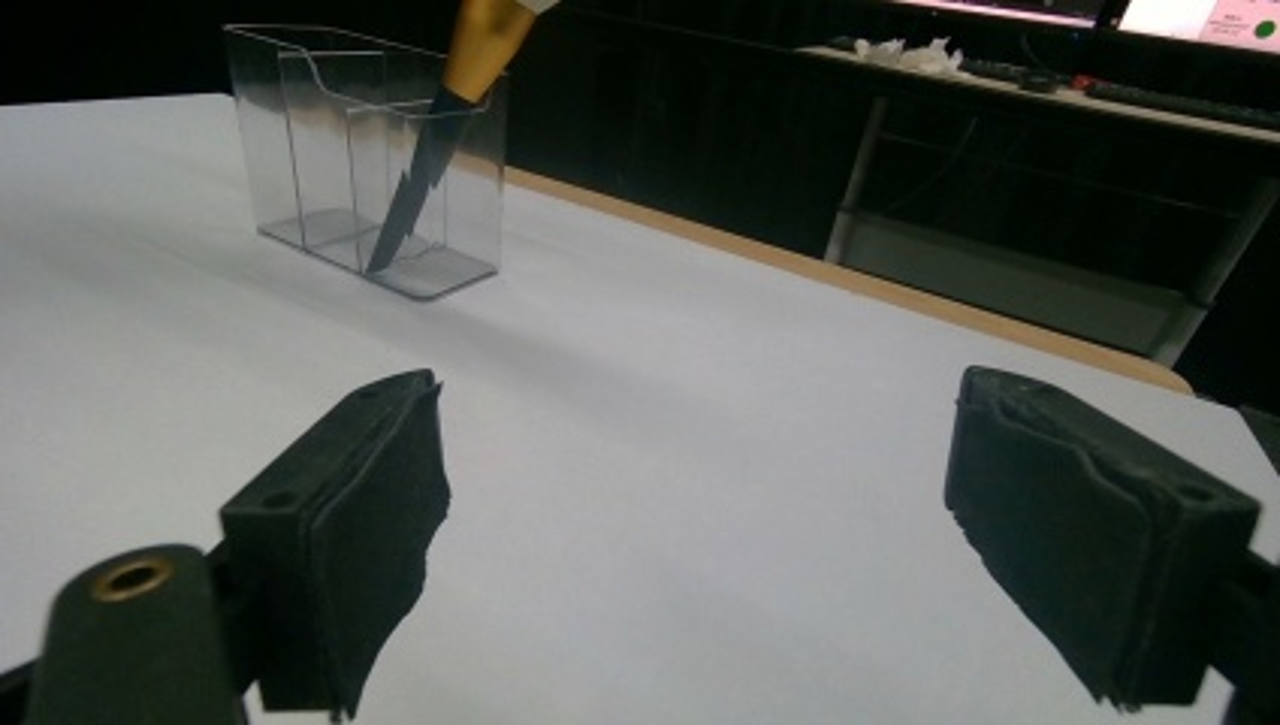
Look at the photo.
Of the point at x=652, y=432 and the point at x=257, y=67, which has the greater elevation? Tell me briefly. It's the point at x=257, y=67.
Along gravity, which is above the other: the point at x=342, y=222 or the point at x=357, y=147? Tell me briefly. It's the point at x=357, y=147.
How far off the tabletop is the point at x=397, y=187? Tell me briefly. It's 5.2 centimetres up.
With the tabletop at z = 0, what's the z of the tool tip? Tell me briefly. I'd estimate 8.7 centimetres.
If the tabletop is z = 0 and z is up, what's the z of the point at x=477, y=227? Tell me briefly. Its height is 2.9 centimetres.
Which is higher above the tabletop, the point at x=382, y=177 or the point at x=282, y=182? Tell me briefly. It's the point at x=382, y=177.
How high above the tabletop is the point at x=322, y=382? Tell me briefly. It's 0.0 centimetres up.
